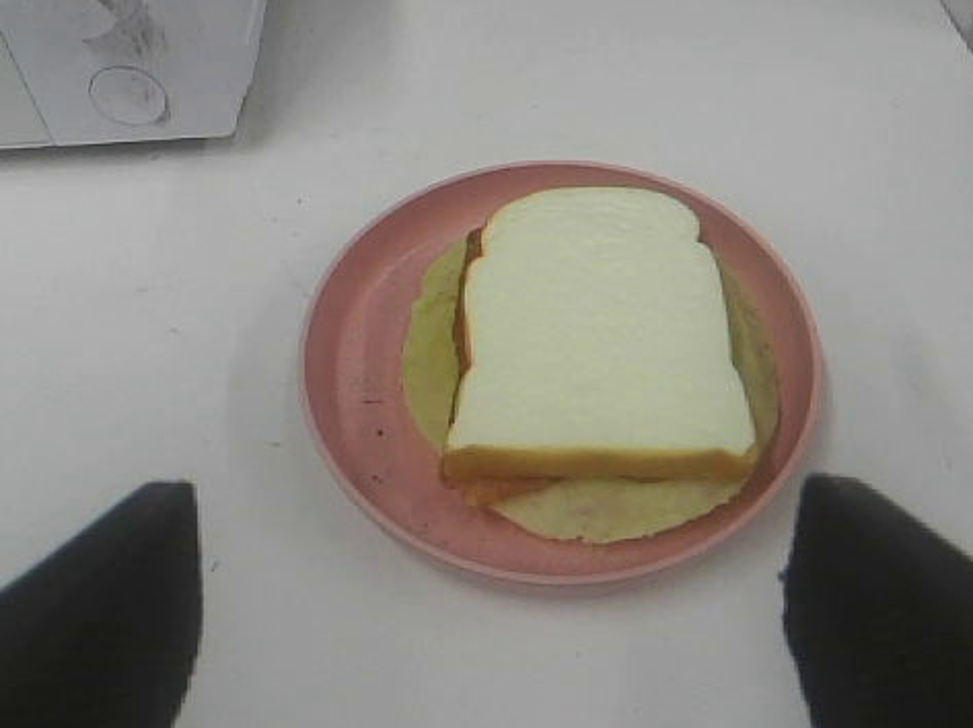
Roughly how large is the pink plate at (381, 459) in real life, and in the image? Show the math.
Physical span ≈ 20.7 cm
Edges: (303, 373), (819, 373)
Span in pixels = 819 - 303 = 516 px
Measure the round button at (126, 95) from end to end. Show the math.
Physical span ≈ 3.5 cm
Edges: (91, 95), (165, 95)
Span in pixels = 165 - 91 = 74 px
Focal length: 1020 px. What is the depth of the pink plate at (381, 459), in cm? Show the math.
Distance = focal length × physical span / span in pixels = 1020 × 20.7 / 516 = 40.9 cm
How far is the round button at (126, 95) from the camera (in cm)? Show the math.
Distance = focal length × physical span / span in pixels = 1020 × 3.5 / 74 = 48.2 cm
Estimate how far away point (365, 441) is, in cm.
41.7
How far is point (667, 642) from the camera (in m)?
0.360
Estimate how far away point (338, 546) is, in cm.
39.0
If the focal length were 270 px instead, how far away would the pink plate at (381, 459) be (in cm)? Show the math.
Distance = focal length × physical span / span in pixels = 270 × 20.7 / 516 = 10.8 cm
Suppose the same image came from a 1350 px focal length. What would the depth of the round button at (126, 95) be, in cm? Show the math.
Distance = focal length × physical span / span in pixels = 1350 × 3.5 / 74 = 63.9 cm
